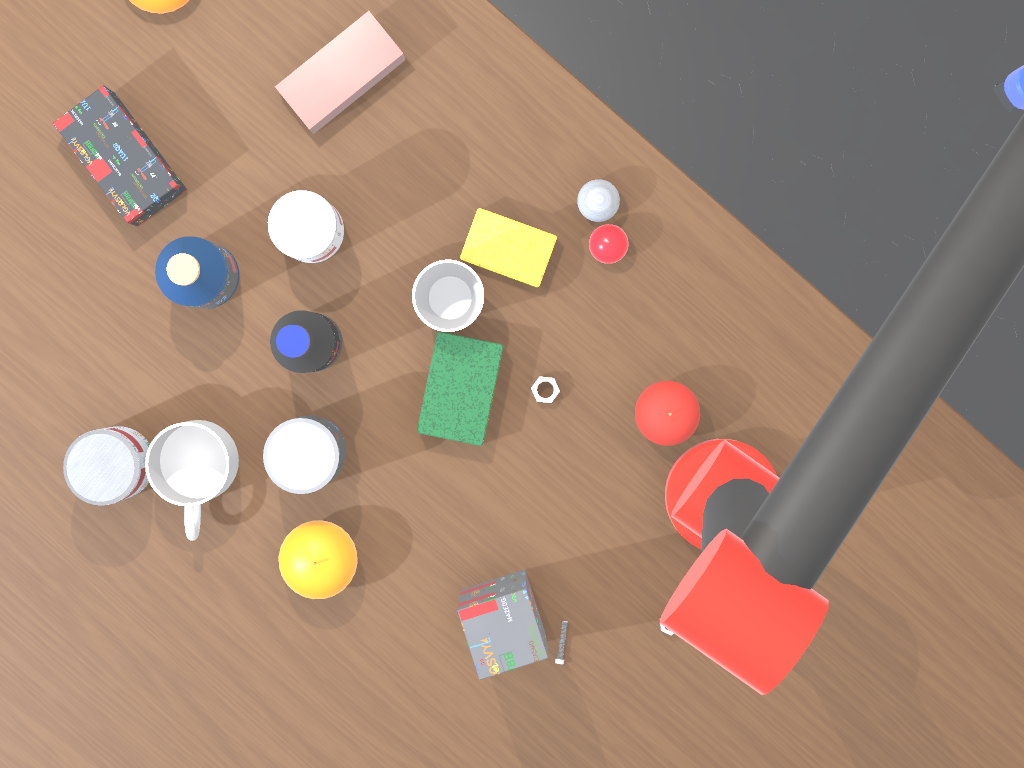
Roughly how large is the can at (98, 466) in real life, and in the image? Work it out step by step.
Physical size ≈ 7.7 cm
Endpoints: (64, 471), (144, 461)
Apparent size = sqrt((144 - 64)^2 + (471 - 461)^2) = 81 px
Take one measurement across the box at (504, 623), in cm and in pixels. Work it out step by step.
Physical size ≈ 7.1 cm
Endpoints: (466, 636), (538, 613)
Apparent size = sqrt((538 - 466)^2 + (636 - 613)^2) = 76 px
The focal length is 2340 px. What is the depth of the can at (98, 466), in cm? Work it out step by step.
Depth = focal length * physical size / apparent size = 2340 * 7.7 / 81 = 222.4 cm
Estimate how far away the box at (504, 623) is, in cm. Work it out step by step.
Depth = focal length * physical size / apparent size = 2340 * 7.1 / 76 = 218.6 cm
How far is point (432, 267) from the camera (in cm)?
229.8
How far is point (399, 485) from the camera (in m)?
2.383
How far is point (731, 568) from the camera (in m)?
1.743
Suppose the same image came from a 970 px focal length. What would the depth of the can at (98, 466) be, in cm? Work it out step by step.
Depth = focal length * physical size / apparent size = 970 * 7.7 / 81 = 92.2 cm
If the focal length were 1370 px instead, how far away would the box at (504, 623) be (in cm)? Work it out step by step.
Depth = focal length * physical size / apparent size = 1370 * 7.1 / 76 = 128.0 cm
